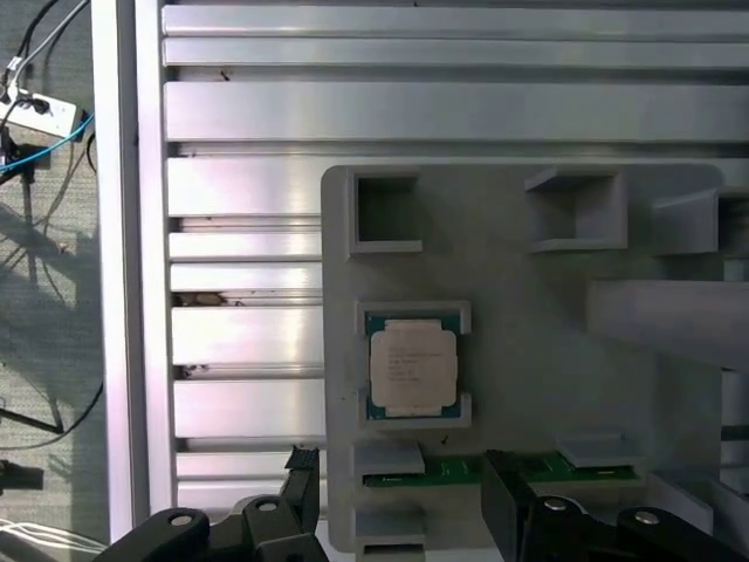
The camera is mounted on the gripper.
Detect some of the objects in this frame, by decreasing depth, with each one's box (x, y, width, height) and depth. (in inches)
- white power strip: [0, 94, 82, 43], 39.9 in
- gray plastic tray: [322, 165, 400, 388], 9.7 in
- green RAM module: [363, 452, 276, 36], 9.2 in

